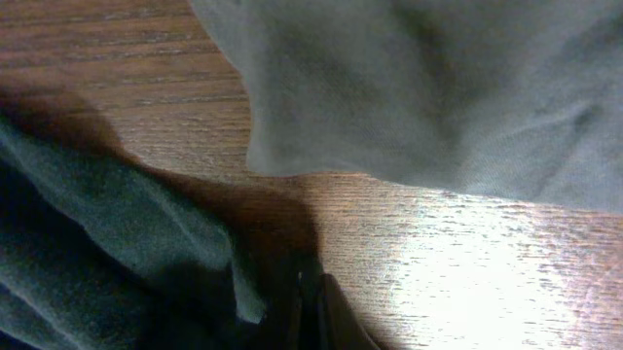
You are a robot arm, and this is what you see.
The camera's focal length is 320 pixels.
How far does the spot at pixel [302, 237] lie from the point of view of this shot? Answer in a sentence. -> In camera coordinates, the spot at pixel [302, 237] has a depth of 10.1 centimeters.
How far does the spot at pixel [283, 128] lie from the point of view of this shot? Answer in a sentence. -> In camera coordinates, the spot at pixel [283, 128] has a depth of 8.3 centimeters.
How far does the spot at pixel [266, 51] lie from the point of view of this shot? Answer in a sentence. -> In camera coordinates, the spot at pixel [266, 51] has a depth of 7.5 centimeters.
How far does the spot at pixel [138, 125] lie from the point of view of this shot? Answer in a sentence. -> In camera coordinates, the spot at pixel [138, 125] has a depth of 9.4 centimeters.
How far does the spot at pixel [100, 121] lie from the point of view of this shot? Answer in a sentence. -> In camera coordinates, the spot at pixel [100, 121] has a depth of 9.5 centimeters.
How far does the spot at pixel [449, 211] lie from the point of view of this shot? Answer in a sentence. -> In camera coordinates, the spot at pixel [449, 211] has a depth of 9.2 centimeters.
